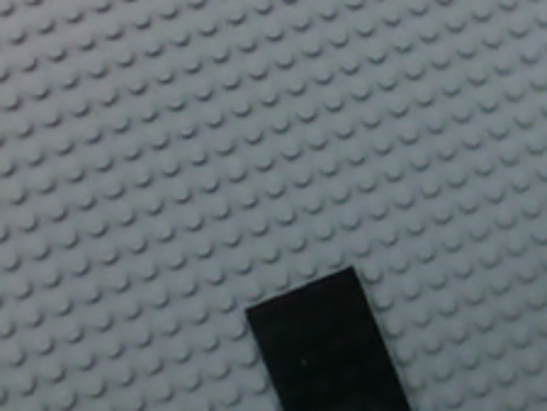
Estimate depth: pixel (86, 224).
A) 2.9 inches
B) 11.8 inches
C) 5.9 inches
B
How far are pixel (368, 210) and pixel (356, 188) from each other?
0.3 inches
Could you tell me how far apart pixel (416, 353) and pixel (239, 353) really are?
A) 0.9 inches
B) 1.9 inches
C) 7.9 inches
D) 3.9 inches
B
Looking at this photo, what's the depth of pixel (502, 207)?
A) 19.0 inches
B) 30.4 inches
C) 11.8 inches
C
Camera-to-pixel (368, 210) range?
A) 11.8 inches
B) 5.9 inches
A
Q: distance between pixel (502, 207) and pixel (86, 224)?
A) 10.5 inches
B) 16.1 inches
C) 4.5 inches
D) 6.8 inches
C
